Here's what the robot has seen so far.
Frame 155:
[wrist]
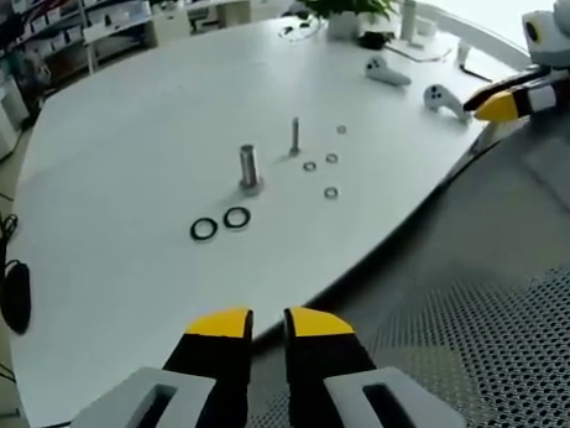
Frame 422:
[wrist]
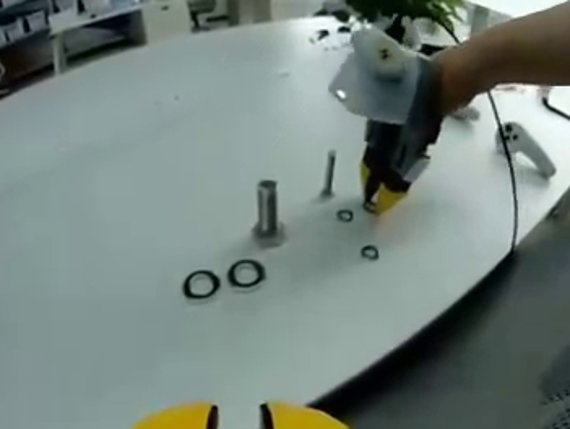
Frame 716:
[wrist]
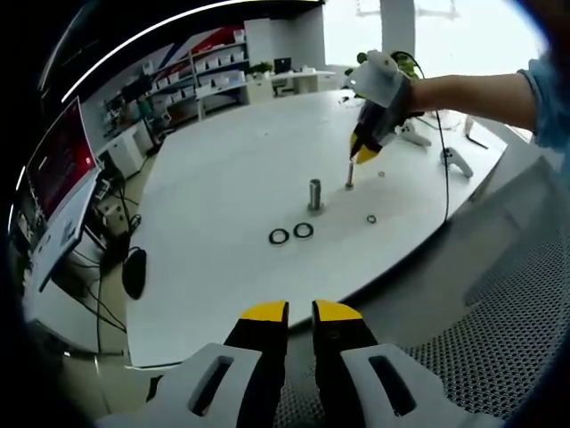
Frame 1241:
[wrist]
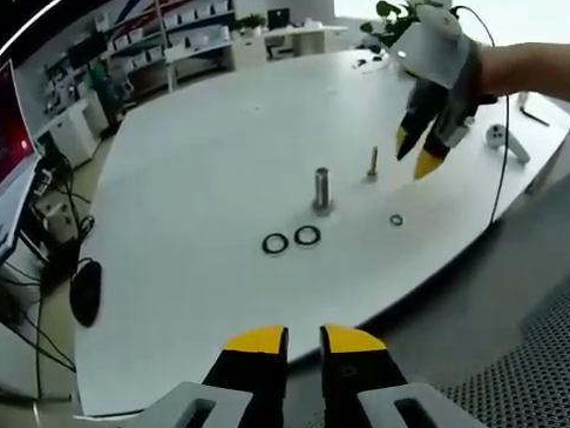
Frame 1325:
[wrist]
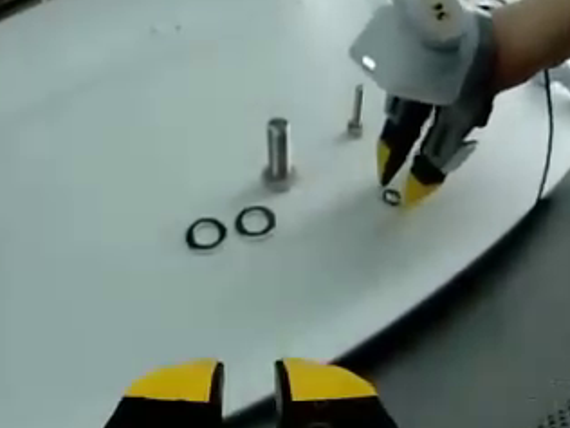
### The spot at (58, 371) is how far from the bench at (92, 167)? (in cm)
It's about 22.6 cm.

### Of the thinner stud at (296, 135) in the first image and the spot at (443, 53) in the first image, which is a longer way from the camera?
Looks like the spot at (443, 53) in the first image.

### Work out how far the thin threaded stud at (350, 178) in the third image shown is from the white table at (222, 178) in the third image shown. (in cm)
~32.6 cm

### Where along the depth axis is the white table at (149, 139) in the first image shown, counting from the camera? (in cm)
About 44.3 cm from the camera.

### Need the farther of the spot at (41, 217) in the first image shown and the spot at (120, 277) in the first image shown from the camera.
The spot at (41, 217) in the first image shown is the more distant one.

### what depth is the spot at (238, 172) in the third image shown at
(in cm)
Its depth is about 48.4 cm.

